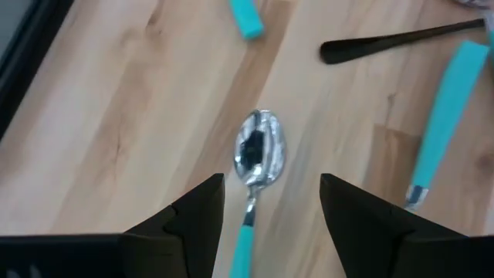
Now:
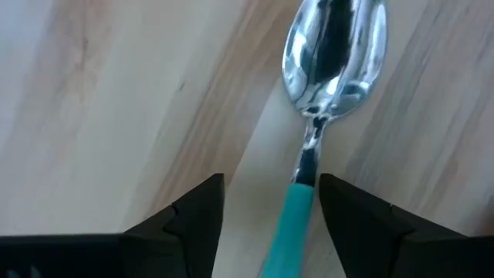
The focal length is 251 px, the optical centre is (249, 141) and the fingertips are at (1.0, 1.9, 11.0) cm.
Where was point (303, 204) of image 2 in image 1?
[249, 237]
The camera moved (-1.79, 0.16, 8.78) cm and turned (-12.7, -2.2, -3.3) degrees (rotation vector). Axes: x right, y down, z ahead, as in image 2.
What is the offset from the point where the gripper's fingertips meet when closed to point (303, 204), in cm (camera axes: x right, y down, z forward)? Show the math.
Same point in image 1: (249, 237)
Lens distortion: small
With the camera's turn undone = (249, 237) rotated by (12.7, 2.2, 3.3) degrees = (255, 177)
Parallax in x = 255 - 303 = -48 px
Pixels from centre = 255 - 249 = 6 px
Depth = (focal length * move right - pixels from centre * move ahead) / parallax = (251 * (-1.79) - 6 * 8.78) / (-48) = (-449.29 - 52.68) / (-48) = -501.97 / (-48) = 10.5 cm
Right of the camera = (x - centre x) * depth / focal length = (303 - 249) * 10.5 / 251 = 2.3 cm
Down from the camera = (y - centre y) * depth / focal length = (204 - 141) * 10.5 / 251 = 2.6 cm
From the fingertips = (right, down, depth) - fingertips = (2.3, 2.6, 10.5) - (1.0, 1.9, 11.0) = (1.3, 0.7, -0.5) cm
Between the fingers? yes
